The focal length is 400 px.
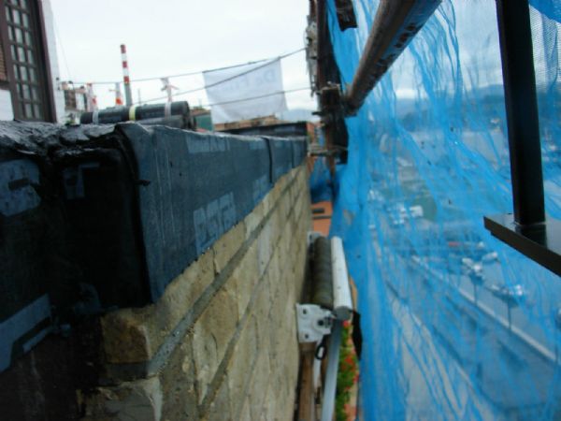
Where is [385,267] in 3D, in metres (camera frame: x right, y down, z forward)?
(0.66, 0.35, 2.53)

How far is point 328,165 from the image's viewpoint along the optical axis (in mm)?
6145

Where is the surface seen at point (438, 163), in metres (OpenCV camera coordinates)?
(0.62, -0.18, 1.57)

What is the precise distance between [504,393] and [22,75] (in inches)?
187

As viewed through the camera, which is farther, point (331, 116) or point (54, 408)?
point (331, 116)

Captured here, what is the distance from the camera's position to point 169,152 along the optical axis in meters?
0.60

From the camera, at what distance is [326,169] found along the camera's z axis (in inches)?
261

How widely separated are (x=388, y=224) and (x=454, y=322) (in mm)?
977

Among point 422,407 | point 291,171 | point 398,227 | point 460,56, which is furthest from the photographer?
point 291,171

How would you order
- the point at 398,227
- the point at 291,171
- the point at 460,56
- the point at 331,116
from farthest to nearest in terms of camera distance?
1. the point at 331,116
2. the point at 291,171
3. the point at 398,227
4. the point at 460,56

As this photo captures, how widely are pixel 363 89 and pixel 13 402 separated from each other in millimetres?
2198

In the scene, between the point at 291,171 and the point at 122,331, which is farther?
the point at 291,171

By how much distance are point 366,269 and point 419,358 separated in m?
1.51

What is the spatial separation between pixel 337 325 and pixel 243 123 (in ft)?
25.6

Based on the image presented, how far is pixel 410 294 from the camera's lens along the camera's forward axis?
2.04 meters

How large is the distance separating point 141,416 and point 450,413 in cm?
145

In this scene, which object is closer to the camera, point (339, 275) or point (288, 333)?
point (288, 333)

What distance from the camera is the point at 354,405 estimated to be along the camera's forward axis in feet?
14.3

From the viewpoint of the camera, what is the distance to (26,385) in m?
0.48

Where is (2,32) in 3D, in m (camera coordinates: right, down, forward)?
(-2.46, -1.57, 3.57)

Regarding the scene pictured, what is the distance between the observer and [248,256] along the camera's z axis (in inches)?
48.5

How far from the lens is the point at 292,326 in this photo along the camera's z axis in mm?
2312

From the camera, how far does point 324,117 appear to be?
5.16m
